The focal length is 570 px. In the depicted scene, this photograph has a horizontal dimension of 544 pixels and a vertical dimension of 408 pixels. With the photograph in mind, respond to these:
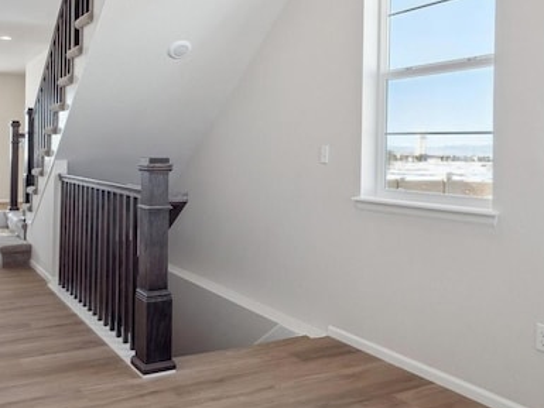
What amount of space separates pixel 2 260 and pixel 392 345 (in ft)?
12.0

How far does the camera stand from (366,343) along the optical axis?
3275 millimetres

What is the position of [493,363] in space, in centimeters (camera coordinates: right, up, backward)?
(94, -68, -268)

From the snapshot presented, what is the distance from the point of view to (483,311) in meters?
2.71

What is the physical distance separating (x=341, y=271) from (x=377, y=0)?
5.10 feet

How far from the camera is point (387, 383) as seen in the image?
9.40 feet

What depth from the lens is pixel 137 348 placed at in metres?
2.86

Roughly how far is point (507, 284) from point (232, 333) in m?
2.25

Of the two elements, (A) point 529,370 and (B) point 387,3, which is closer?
(A) point 529,370

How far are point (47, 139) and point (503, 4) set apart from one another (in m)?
3.80

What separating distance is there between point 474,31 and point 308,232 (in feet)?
4.95

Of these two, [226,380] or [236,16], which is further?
[236,16]

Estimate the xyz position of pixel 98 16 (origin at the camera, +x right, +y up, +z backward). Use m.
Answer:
(-1.05, 1.14, -3.30)

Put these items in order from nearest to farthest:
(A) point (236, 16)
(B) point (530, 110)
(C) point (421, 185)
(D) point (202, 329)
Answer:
(B) point (530, 110) → (C) point (421, 185) → (A) point (236, 16) → (D) point (202, 329)

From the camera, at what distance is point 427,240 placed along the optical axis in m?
2.94

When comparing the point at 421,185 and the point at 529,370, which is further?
the point at 421,185

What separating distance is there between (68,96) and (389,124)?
87.6 inches

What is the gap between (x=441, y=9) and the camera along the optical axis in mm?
2946

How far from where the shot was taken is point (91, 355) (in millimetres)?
3015

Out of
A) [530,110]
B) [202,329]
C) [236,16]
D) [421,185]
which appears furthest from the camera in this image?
[202,329]

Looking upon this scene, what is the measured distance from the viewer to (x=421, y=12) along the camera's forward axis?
3054 mm

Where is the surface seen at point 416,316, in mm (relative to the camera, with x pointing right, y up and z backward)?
(703, -553, -3012)

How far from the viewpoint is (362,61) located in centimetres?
320
